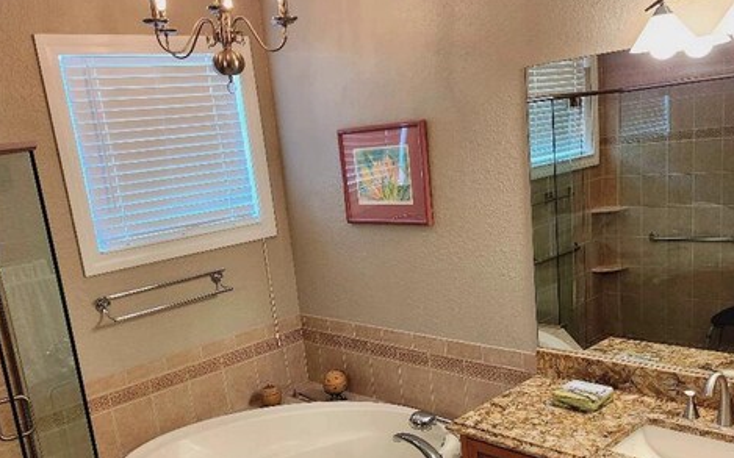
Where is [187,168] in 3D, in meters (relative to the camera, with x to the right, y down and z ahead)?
(-0.90, -0.30, 3.01)

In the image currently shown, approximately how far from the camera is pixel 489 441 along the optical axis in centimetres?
192

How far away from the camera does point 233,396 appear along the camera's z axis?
3.21m

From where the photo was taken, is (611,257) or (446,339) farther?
(446,339)

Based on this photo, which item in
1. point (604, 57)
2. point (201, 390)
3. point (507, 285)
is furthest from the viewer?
point (201, 390)

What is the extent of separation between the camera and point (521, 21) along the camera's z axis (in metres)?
2.32

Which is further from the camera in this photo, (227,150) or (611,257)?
(227,150)

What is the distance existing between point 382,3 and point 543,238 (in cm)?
124

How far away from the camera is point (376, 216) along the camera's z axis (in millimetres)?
2971

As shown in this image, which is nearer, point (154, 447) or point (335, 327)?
point (154, 447)

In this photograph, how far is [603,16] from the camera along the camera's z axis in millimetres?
2124

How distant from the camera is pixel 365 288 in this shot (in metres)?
3.11

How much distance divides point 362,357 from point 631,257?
149 centimetres

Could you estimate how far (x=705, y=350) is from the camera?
206 cm

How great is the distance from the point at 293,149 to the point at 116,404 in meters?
1.56

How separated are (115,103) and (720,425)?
263 centimetres

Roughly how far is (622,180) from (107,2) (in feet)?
7.47

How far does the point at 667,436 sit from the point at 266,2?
267cm

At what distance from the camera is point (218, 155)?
3133 millimetres

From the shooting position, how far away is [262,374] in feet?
10.9

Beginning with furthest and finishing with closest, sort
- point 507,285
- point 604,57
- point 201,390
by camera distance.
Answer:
point 201,390, point 507,285, point 604,57

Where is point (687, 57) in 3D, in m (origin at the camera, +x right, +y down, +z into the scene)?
(0.99, -0.53, 1.97)

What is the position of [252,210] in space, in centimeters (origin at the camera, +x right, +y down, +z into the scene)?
(-62, -10, 328)
